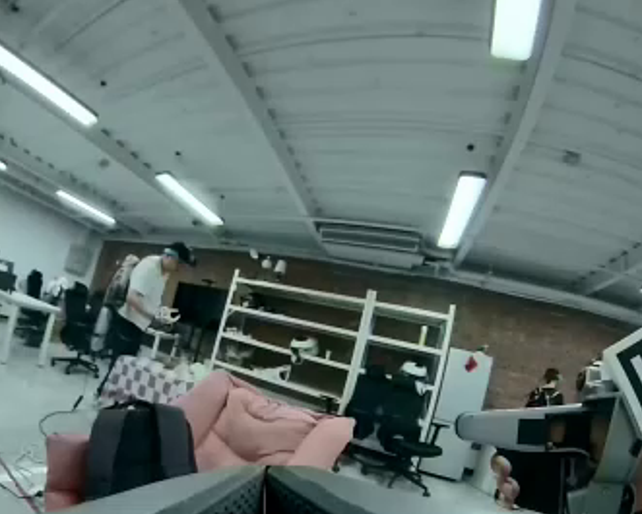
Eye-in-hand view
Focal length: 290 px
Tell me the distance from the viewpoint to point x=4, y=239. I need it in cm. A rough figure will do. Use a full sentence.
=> Point x=4, y=239 sits 336 cm from the camera.
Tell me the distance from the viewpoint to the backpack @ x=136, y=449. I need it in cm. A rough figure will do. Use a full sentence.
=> The backpack @ x=136, y=449 sits 53 cm from the camera.
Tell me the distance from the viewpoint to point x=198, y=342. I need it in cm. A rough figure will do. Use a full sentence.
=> Point x=198, y=342 sits 427 cm from the camera.
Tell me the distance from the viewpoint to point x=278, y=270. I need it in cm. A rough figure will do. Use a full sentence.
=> Point x=278, y=270 sits 419 cm from the camera.
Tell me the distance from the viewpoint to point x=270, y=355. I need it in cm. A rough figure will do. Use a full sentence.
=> Point x=270, y=355 sits 402 cm from the camera.
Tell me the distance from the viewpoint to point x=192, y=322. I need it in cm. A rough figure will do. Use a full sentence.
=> Point x=192, y=322 sits 438 cm from the camera.
